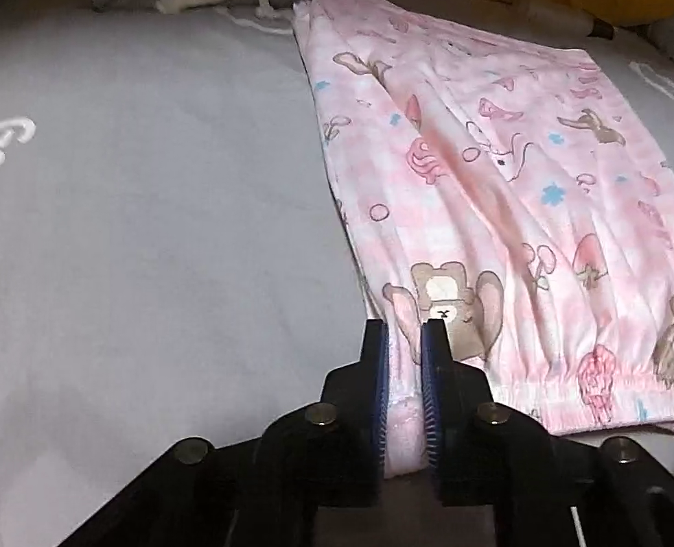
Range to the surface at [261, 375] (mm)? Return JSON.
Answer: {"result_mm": 124}
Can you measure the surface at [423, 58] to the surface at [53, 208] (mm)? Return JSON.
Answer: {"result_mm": 242}
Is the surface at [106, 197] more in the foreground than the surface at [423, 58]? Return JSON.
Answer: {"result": true}
